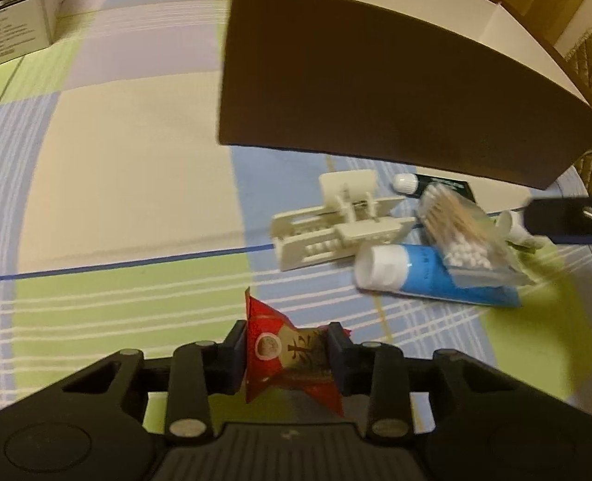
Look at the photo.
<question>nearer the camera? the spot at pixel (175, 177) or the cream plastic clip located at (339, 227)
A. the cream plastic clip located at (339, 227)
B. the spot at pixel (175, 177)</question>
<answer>A. the cream plastic clip located at (339, 227)</answer>
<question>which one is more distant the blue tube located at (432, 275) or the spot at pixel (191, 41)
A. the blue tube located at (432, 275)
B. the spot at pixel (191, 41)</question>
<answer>B. the spot at pixel (191, 41)</answer>
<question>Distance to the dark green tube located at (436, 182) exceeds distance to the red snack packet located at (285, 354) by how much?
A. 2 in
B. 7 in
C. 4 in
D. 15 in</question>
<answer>C. 4 in</answer>
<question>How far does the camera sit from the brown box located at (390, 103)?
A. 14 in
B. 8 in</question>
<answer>B. 8 in</answer>
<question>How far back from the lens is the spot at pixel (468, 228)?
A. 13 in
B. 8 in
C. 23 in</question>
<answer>B. 8 in</answer>
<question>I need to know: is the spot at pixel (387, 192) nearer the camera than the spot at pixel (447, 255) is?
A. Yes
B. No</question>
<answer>B. No</answer>
